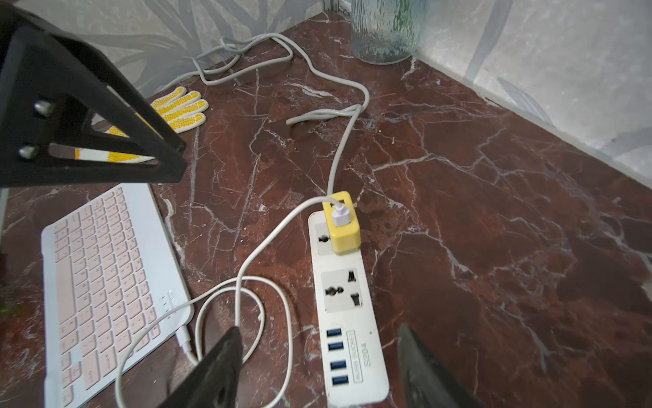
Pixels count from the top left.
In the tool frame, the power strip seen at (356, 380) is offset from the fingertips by 1.1 inches right, 4.1 inches down and 1.6 inches forward.
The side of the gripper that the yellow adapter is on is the right.
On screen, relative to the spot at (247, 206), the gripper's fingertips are lower.
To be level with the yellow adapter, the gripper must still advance 3.8 inches.
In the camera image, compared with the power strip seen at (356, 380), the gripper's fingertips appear higher.
